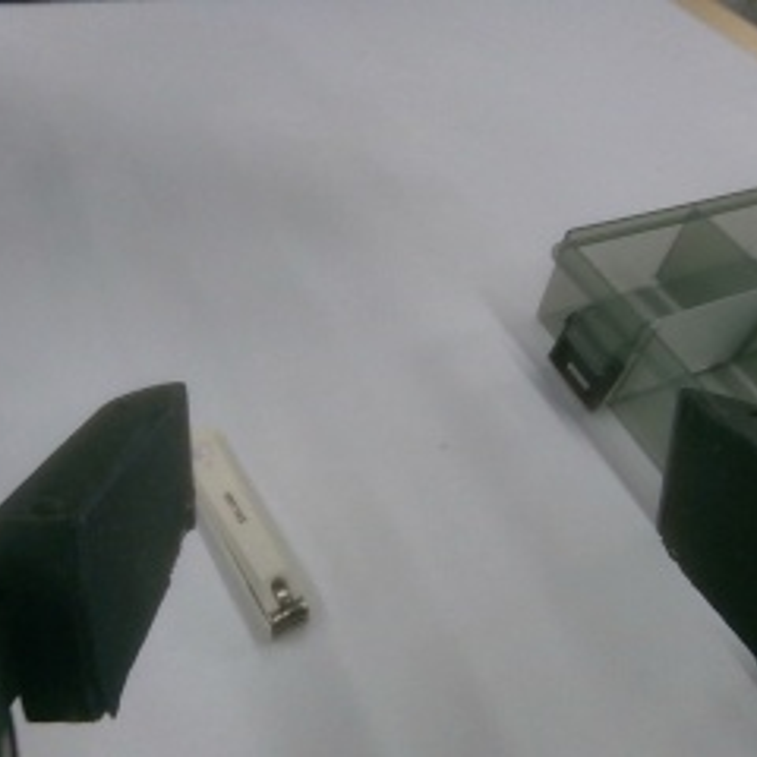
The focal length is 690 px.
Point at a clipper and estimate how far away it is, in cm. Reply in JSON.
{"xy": [241, 528], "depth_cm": 19.4}
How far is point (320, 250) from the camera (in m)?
0.285
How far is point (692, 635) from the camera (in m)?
0.196
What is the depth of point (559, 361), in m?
0.248
